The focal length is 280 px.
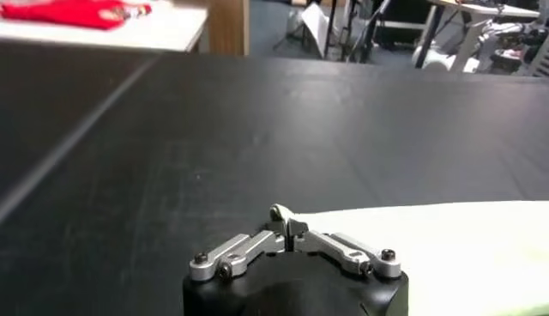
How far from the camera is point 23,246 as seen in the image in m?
0.199

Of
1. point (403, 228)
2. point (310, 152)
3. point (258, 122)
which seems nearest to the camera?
point (403, 228)

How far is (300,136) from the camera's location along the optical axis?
345 mm

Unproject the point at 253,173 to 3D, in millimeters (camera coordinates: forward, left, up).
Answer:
(283, 22, -14)

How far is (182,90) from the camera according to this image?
417 millimetres

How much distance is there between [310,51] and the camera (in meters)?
3.230

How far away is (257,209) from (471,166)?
10.20 inches

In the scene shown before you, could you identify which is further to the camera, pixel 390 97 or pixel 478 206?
pixel 390 97

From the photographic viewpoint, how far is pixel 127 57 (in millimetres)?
501

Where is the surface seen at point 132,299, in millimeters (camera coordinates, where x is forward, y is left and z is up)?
(176, 90, -88)

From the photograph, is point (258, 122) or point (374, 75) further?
point (374, 75)

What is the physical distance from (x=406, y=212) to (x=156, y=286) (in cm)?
20.8

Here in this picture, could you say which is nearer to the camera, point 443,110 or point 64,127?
point 64,127

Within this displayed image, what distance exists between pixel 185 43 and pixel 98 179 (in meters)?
0.482

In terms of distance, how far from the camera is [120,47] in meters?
0.544

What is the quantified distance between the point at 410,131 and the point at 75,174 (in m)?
0.390

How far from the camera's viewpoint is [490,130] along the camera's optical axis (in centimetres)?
39.8

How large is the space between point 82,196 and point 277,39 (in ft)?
12.214

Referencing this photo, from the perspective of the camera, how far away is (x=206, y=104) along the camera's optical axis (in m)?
0.390

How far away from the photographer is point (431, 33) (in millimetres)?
2127

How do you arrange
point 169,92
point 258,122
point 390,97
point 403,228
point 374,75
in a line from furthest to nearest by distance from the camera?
1. point 374,75
2. point 390,97
3. point 169,92
4. point 258,122
5. point 403,228

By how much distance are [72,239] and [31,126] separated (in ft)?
0.629

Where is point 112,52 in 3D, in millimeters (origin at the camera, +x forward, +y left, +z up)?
(515, 299, 195)
